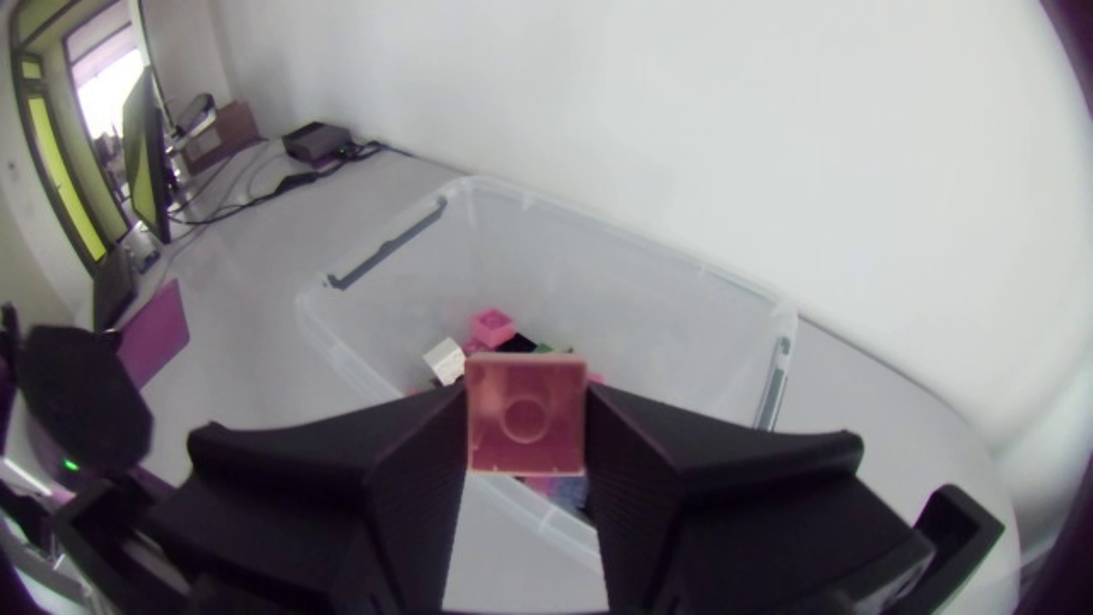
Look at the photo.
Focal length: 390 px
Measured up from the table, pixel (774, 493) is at 28.8 centimetres.
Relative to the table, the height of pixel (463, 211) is 15.4 centimetres.
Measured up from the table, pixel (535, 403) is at 24.6 centimetres.
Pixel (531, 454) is 23.6 centimetres above the table.
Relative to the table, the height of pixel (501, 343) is 2.8 centimetres.
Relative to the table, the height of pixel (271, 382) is 0.0 centimetres.
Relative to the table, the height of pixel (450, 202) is 16.6 centimetres.
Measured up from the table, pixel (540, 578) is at 0.0 centimetres.
